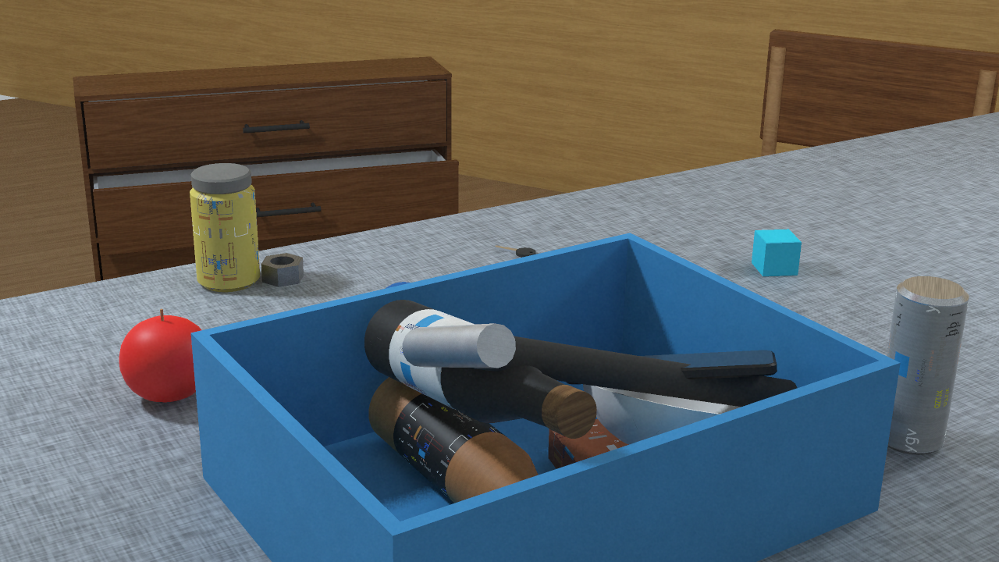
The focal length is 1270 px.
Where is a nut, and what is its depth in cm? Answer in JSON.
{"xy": [282, 269], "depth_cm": 129.1}
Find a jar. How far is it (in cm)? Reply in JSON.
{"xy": [225, 227], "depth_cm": 124.9}
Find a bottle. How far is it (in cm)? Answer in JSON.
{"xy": [474, 384], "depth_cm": 83.2}
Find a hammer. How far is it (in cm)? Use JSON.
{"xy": [577, 364], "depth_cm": 84.3}
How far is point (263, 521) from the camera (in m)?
0.86
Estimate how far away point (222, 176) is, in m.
1.25
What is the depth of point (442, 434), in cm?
90.7
